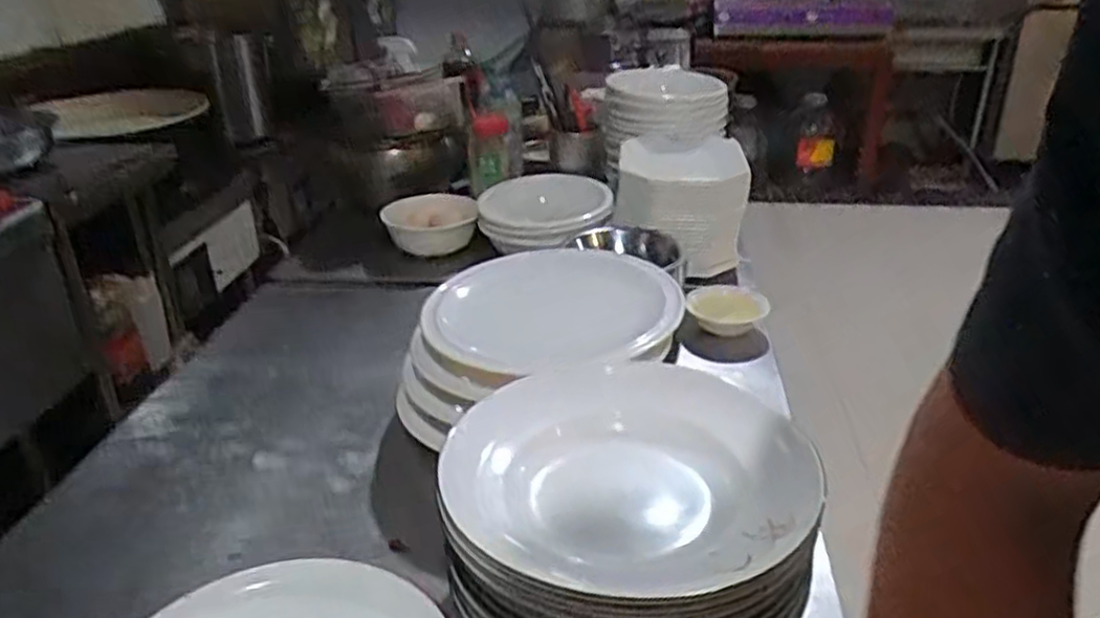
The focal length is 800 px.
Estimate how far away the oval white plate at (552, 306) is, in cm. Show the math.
Opposite edges: (420, 333), (682, 290)
Physical span: about 30.4 cm
Span in pixels = sqrt((682 - 420)^2 + (333 - 290)^2) = 266 px
Distance = focal length * physical span / span in pixels = 800 * 30.4 / 266 = 91.4 cm
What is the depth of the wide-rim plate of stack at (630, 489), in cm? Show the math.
Opposite edges: (436, 484), (826, 484)
Physical span: about 32.6 cm
Span in pixels = 826 - 436 = 390 px
Distance = focal length * physical span / span in pixels = 800 * 32.6 / 390 = 66.9 cm
